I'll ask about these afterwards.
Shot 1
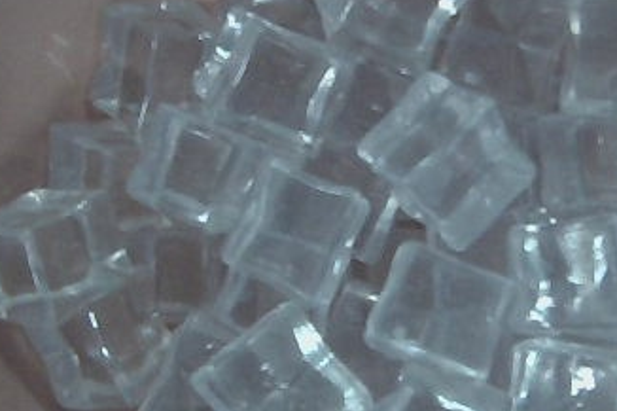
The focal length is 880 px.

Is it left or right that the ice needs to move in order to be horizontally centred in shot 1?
left
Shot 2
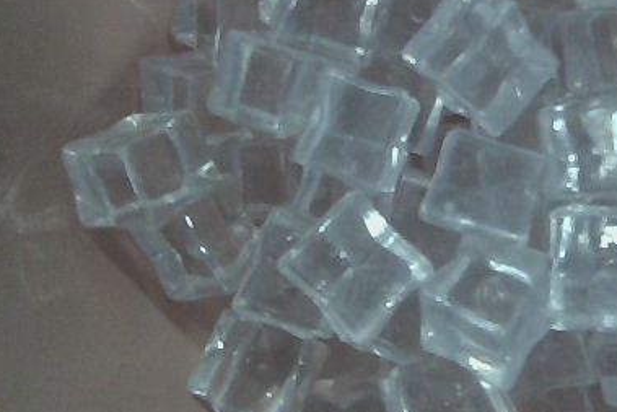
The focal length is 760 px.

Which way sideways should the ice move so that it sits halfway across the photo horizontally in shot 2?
left
